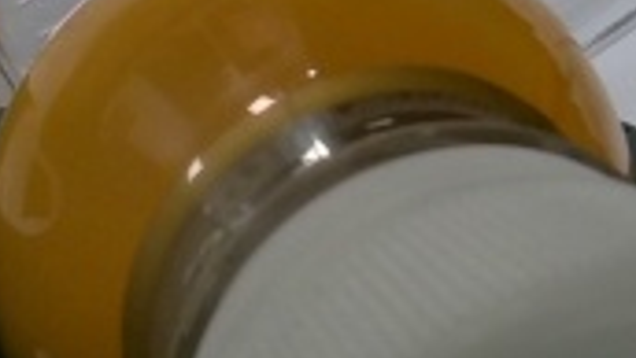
distance from pixel (164, 16) to pixel (216, 27), in millimetres? 6 mm.
So how far away from us is pixel (216, 27) in this picture, in millimetres? 79 mm.
What is the distance between the camera and pixel (197, 16), in millimetres? 79 mm.
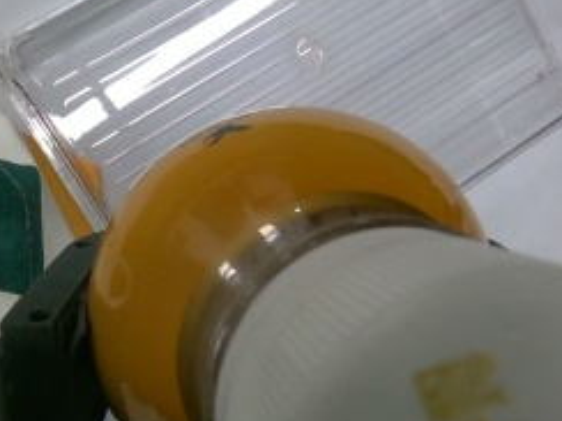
distance from pixel (63, 376) to pixel (507, 79), in millimetres? 279 mm.
So how far away from us is pixel (74, 261) in this picture, in millimetres? 99 mm.
What is the distance between the camera and pixel (132, 159), in millimetres? 231 mm.
